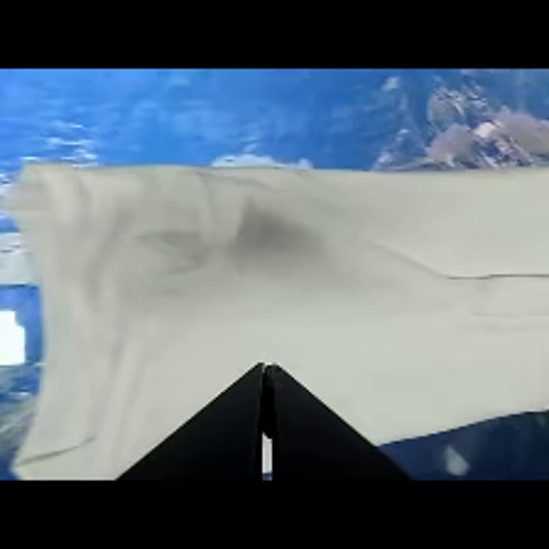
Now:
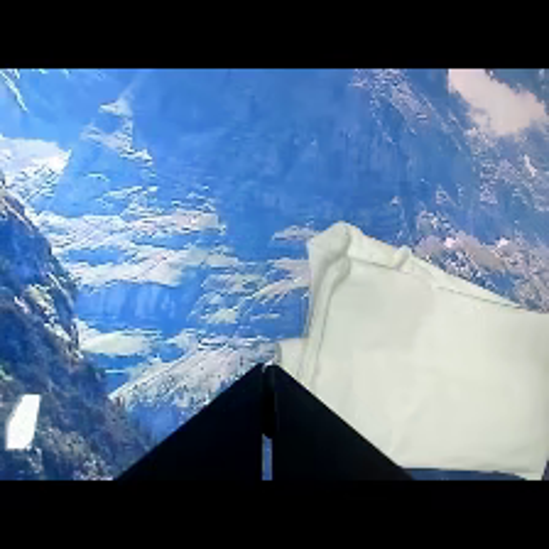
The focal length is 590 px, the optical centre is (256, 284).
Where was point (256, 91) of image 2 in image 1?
out of view
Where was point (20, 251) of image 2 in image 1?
out of view
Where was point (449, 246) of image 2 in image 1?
[481, 136]
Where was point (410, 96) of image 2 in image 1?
out of view
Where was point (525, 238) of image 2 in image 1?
out of view
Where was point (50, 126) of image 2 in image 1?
out of view
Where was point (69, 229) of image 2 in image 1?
out of view
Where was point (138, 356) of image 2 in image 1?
out of view
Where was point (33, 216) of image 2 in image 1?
out of view
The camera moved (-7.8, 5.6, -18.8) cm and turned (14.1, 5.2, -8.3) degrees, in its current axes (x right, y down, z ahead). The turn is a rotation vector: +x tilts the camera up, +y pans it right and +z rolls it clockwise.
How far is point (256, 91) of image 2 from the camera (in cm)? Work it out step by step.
In image 1: out of view, so can't triangulate
Depth by eye ≈ 48.6 cm
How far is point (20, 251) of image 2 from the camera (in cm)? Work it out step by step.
In image 1: out of view, so can't triangulate
Depth by eye ≈ 40.8 cm
